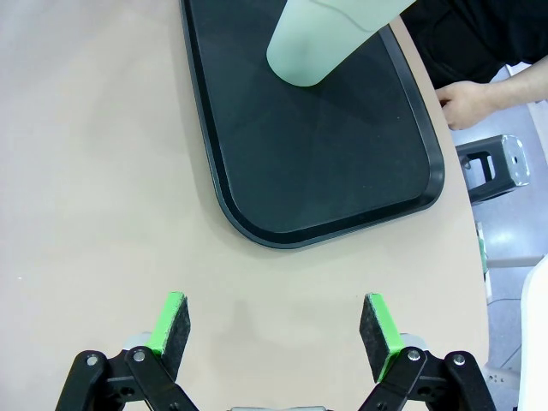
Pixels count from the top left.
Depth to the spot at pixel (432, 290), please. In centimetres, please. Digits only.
31.7
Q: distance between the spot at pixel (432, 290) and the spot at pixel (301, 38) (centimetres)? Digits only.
29.7
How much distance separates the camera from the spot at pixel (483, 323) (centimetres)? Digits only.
34.1
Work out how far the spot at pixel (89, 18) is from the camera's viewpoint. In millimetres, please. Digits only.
241
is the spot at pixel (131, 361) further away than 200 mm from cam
no
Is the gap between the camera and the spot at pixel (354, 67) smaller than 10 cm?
no
